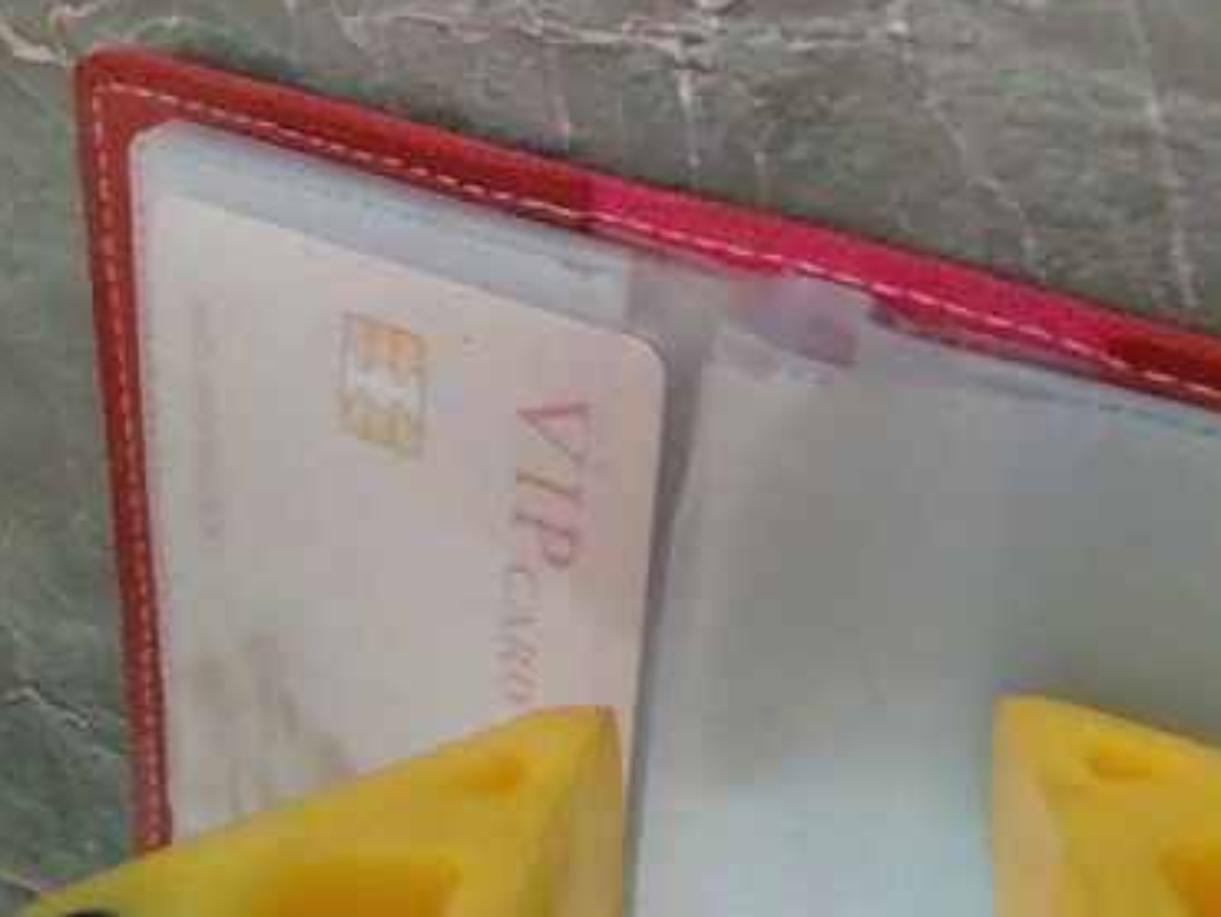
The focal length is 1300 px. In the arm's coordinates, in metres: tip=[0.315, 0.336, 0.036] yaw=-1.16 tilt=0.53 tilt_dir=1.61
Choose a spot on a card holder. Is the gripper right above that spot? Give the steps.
Card holder: pixel (908, 488)
Going straight down, the gripper lands at: (860, 686)
Gap right in the picture ≈ 0.003 m
Gap up in the picture ≈ 0.017 m
Picture right, in the arm's axes = (cos(yaw), sin(yaw)) = (cos(-1.16), sin(-1.16)) = (0.399, -0.917)
Picture up, in the arm's axes = (-sin(yaw), cos(yaw)) = (0.917, 0.399)
Move = gap right × picture right + gap up × picture up = 0.003 × (0.399, -0.917) + 0.017 × (0.917, 0.399) = (0.017, 0.004) m
Target = tip + move = (0.315, 0.336) + (0.017, 0.004) = (0.332, 0.340) m
Length of the move = √(0.017² + 0.004²) = 0.017 m
Lined up (within 0.02 m)? 0.017 < 0.02, so yes
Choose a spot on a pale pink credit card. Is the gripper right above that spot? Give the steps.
Pale pink credit card: pixel (402, 461)
Going straight down, the gripper lands at: (860, 686)
Gap right in the picture ≈ -0.047 m
Gap up in the picture ≈ 0.011 m
Picture right, in the arm's axes = (cos(yaw), sin(yaw)) = (cos(-1.16), sin(-1.16)) = (0.399, -0.917)
Picture up, in the arm's axes = (-sin(yaw), cos(yaw)) = (0.917, 0.399)
Move = gap right × picture right + gap up × picture up = -0.047 × (0.399, -0.917) + 0.011 × (0.917, 0.399) = (-0.009, 0.047) m
Target = tip + move = (0.315, 0.336) + (-0.009, 0.047) = (0.306, 0.383) m
Length of the move = √((-0.009)² + 0.047²) = 0.048 m
Lined up (within 0.02 m)? 0.048 ≥ 0.02, so no
